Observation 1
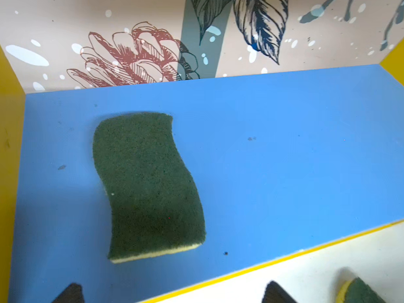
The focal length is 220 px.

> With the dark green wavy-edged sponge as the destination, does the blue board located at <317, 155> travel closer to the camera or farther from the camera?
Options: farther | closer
closer
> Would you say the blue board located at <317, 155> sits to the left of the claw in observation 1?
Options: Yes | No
No
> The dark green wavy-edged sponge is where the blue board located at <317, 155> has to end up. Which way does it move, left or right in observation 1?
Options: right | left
left
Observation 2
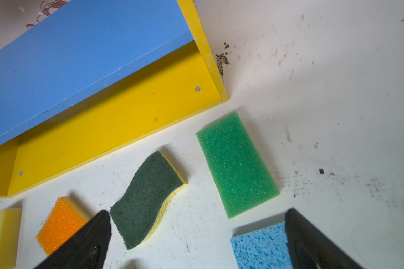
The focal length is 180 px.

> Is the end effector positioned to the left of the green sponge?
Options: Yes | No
Yes
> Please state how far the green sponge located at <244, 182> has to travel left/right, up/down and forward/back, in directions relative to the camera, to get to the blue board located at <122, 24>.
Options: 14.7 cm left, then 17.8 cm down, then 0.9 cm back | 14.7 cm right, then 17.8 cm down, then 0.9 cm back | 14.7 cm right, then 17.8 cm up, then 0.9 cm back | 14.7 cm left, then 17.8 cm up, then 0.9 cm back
14.7 cm left, then 17.8 cm up, then 0.9 cm back
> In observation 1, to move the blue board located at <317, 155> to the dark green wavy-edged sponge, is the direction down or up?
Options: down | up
down
